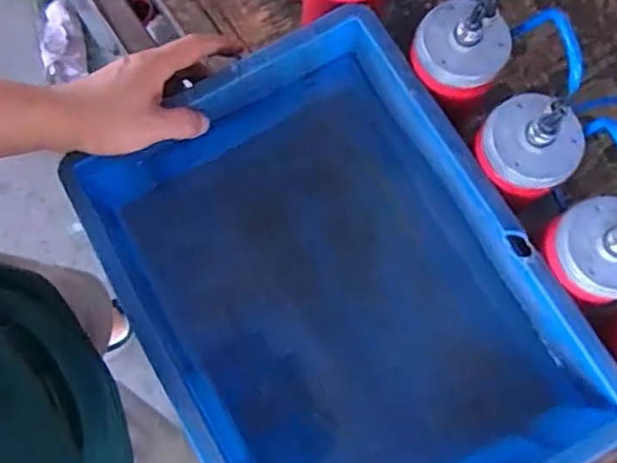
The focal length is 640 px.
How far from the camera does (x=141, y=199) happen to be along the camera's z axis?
0.604 m

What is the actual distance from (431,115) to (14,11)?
1349mm

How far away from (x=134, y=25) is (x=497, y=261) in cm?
50.8

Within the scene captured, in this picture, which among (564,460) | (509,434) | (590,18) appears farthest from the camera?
(590,18)

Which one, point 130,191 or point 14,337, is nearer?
point 14,337

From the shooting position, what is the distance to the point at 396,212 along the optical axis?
571mm

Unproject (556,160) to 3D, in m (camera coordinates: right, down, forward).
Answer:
(0.184, -0.053, 0.486)

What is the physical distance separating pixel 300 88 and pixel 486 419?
1.144ft

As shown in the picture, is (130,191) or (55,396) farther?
(130,191)

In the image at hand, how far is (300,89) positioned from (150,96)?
0.169 m

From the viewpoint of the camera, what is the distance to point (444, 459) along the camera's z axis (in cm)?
58.8

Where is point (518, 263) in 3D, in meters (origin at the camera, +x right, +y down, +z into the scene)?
(0.161, 0.024, 0.502)

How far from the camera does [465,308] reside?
1.932 ft

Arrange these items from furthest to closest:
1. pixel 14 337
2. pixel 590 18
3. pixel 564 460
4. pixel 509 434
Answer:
pixel 590 18
pixel 509 434
pixel 564 460
pixel 14 337

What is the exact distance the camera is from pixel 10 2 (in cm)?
149.3

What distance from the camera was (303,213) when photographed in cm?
57.8

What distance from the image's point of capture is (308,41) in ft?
1.777

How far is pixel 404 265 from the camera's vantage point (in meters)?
0.594

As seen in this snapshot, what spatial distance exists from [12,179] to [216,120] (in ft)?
3.377

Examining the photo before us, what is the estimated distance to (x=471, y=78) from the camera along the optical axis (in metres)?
0.507

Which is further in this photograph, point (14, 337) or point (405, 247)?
point (405, 247)

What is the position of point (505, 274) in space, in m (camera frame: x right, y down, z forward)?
(0.156, 0.034, 0.519)

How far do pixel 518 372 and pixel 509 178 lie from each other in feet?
0.603
